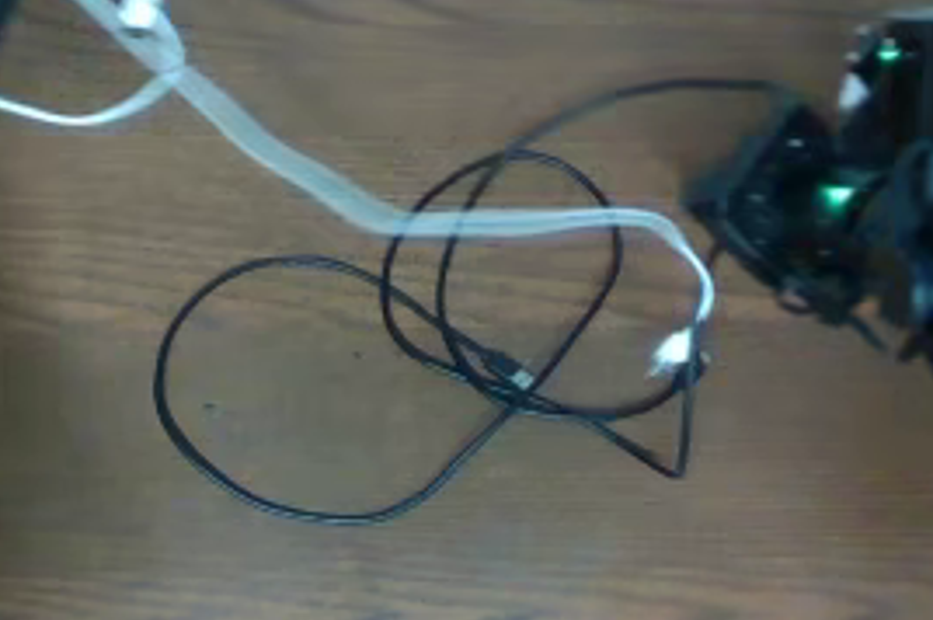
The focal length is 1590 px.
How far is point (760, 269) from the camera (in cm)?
78.1
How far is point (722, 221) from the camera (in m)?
0.756
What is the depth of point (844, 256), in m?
0.718
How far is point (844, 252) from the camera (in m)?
0.717
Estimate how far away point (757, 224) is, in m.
0.757
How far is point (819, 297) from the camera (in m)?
0.784
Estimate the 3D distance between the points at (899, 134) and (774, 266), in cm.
10.9
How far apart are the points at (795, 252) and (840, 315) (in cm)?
6.1
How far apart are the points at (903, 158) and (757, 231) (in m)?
0.095
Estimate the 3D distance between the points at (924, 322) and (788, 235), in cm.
14.3
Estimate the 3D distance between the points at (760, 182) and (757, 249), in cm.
3.2
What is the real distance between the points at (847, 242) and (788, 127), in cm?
6.9
